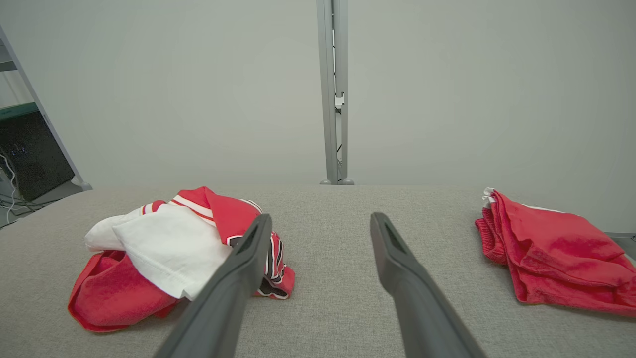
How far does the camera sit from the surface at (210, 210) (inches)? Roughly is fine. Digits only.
11
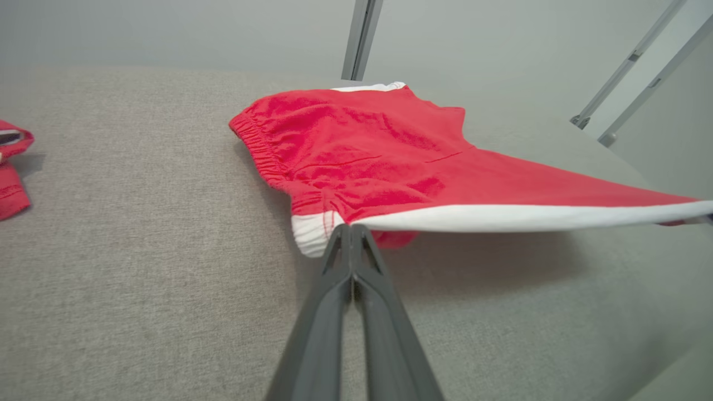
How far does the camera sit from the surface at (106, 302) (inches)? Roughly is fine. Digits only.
6
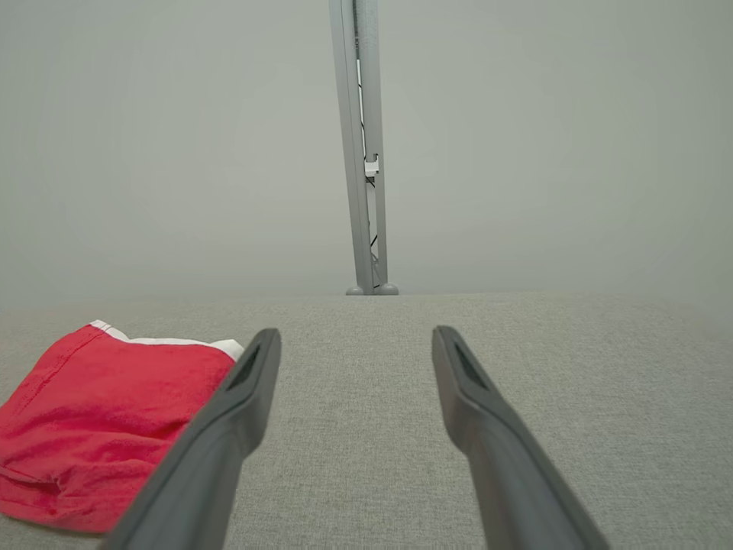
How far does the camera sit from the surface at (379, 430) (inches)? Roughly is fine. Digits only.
11
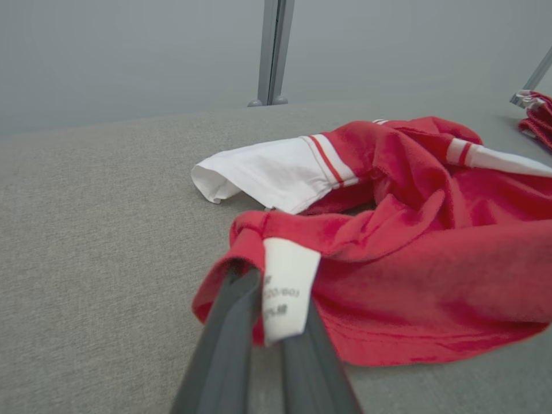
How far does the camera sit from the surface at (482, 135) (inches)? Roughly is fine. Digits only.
16
